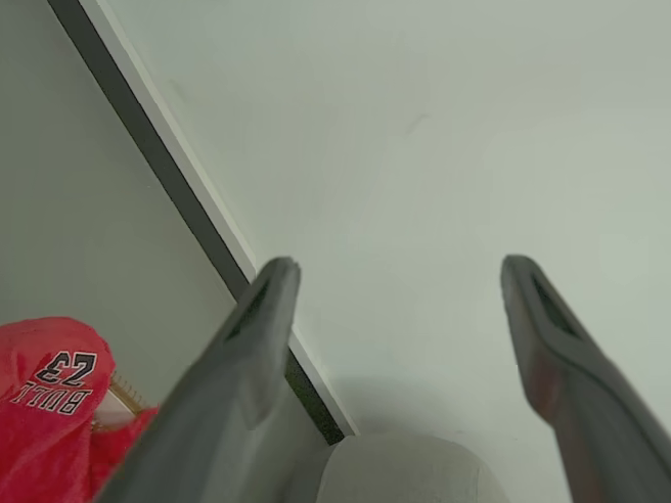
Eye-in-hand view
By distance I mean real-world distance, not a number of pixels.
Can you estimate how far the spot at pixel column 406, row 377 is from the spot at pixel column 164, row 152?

My estimate is 504 mm.

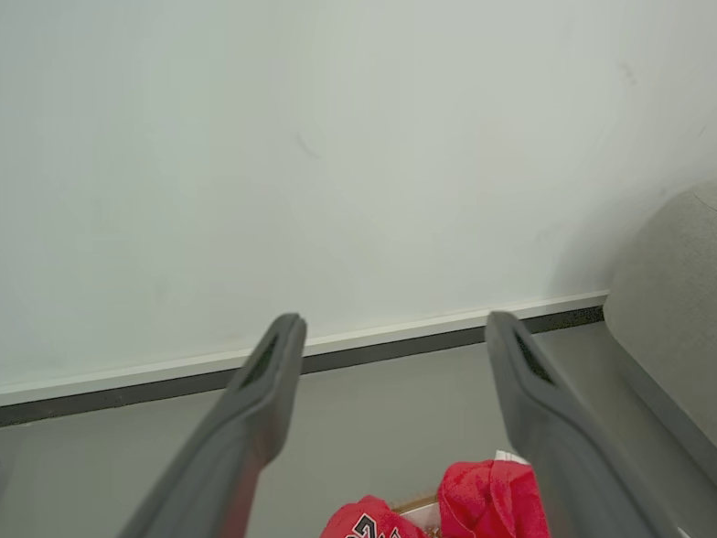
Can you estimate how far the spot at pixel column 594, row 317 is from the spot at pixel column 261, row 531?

My estimate is 662 mm.

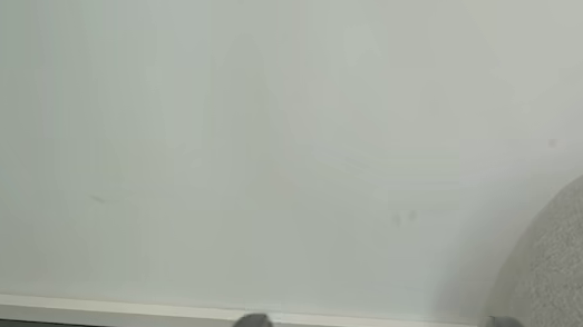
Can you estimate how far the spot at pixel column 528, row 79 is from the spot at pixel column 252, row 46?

My estimate is 208 mm.

